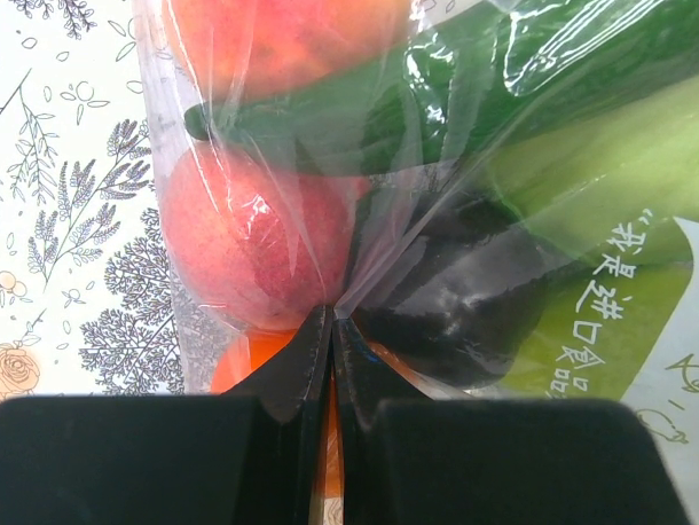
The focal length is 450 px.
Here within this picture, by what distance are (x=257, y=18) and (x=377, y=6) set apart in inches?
1.71

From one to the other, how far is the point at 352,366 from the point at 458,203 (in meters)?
0.093

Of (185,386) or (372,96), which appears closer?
(372,96)

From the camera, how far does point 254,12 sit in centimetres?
15.9

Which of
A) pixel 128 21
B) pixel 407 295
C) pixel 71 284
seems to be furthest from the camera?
pixel 71 284

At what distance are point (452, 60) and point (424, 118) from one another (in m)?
0.023

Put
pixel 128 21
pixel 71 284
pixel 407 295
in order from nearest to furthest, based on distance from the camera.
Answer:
pixel 407 295
pixel 128 21
pixel 71 284

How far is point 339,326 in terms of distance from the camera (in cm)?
12.4

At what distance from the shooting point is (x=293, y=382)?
85mm

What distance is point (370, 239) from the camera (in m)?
0.158

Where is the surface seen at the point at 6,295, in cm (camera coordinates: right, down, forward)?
(-17.6, 1.7, 22.3)

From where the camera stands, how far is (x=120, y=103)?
7.46 inches

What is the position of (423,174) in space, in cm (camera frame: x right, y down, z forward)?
(2.7, -3.2, 16.7)

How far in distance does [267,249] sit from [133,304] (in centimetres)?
11.0

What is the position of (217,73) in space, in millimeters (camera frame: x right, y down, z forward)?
(-49, -70, 165)

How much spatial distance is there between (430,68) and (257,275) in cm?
9.7

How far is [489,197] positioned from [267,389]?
0.384 ft

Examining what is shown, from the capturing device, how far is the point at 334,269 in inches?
5.96

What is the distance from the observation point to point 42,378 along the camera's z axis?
23.6 cm

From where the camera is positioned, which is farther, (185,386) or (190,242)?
(185,386)

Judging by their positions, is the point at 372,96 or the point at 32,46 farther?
the point at 32,46

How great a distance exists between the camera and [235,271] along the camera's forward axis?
0.149m

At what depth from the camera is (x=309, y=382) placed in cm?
8.5
